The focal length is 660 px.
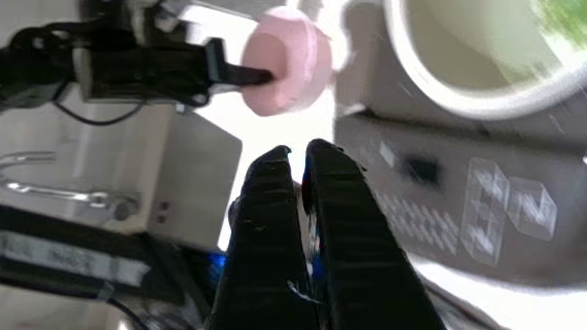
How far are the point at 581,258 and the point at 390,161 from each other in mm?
129

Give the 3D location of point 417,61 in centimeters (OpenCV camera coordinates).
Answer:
(8.2, -6.8, 45.0)

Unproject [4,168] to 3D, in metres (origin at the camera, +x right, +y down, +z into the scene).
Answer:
(-0.606, 0.007, 1.369)

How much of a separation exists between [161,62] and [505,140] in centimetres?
41.1

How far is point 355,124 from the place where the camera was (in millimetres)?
448

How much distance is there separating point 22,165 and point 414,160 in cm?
119.0

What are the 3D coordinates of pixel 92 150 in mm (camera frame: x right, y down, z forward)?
(-442, -31, 1446)

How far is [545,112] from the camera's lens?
335mm

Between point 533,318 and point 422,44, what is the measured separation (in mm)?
247

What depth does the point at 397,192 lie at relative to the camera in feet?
1.291

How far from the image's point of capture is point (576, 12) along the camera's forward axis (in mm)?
476

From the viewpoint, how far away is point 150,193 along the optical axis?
153.2 centimetres

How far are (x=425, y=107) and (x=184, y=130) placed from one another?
1112 millimetres

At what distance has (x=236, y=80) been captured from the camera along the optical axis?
0.725 m

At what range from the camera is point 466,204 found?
339 mm

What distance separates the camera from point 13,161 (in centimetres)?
137.3

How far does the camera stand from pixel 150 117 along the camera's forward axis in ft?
4.855
